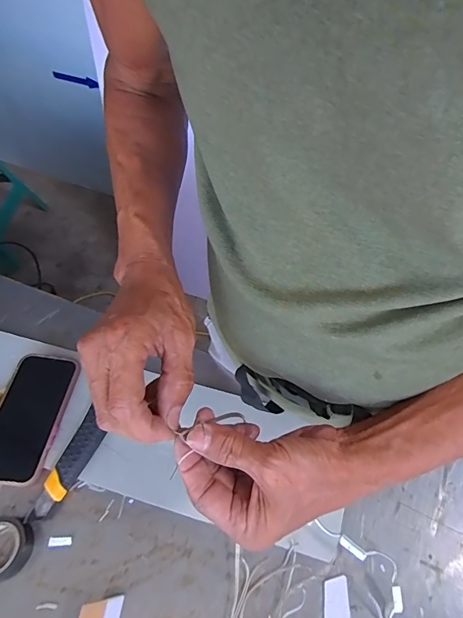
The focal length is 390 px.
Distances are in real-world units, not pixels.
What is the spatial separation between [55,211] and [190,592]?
1663mm

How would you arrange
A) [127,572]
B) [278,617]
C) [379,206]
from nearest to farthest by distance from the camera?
[379,206] → [278,617] → [127,572]

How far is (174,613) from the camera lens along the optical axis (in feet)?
1.369

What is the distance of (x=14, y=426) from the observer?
0.514 meters

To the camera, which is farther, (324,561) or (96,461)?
(96,461)

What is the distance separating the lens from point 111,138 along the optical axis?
0.379m

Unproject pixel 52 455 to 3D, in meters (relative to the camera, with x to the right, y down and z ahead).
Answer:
(-0.205, 0.170, 0.504)

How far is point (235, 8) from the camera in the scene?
0.172 m

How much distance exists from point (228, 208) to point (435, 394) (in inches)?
8.34

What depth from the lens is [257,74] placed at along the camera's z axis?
0.187m

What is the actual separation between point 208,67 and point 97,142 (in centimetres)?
181.3

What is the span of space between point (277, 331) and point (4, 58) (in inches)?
72.28

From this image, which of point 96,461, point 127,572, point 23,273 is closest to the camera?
point 127,572

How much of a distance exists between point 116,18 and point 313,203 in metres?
0.212

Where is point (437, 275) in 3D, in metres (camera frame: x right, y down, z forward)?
(0.137, -0.023, 0.238)

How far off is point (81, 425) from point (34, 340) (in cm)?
15.9

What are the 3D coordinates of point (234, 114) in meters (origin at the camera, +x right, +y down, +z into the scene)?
(0.004, -0.113, 0.217)

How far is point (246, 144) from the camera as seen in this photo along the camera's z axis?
0.755 feet

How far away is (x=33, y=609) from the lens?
440 mm

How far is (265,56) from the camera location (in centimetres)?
17.7

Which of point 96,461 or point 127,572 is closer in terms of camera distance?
point 127,572

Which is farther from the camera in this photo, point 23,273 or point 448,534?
point 23,273

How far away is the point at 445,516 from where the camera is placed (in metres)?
0.409
